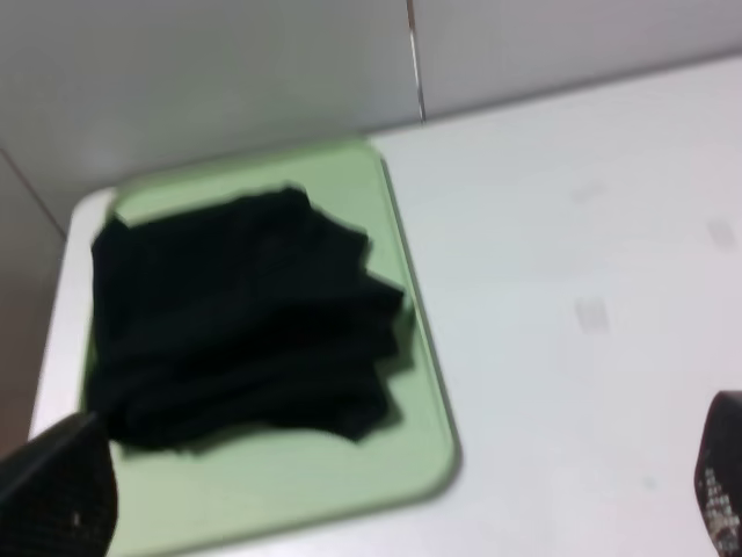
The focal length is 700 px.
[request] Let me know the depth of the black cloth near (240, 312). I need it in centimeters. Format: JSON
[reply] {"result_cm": 43.8}
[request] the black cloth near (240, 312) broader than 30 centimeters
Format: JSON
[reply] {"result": false}
